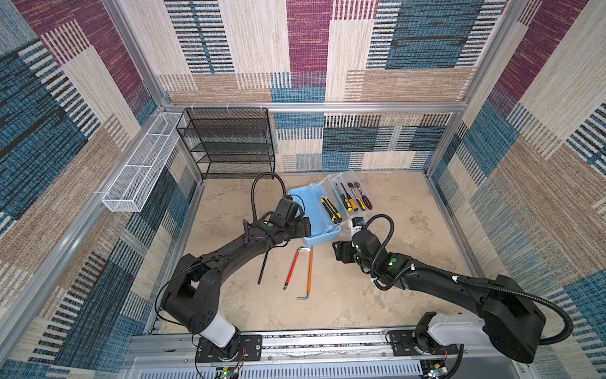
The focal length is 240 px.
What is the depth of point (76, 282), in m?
0.593
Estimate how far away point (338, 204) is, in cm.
100.8
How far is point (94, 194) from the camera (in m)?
0.641
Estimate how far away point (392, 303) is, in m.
0.833
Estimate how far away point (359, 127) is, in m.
1.080
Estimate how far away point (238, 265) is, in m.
0.535
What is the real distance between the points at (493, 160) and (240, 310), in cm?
102.8
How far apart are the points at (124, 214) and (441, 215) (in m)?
1.224
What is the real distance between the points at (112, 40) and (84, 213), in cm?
52.6
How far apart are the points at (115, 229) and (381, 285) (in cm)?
78.4
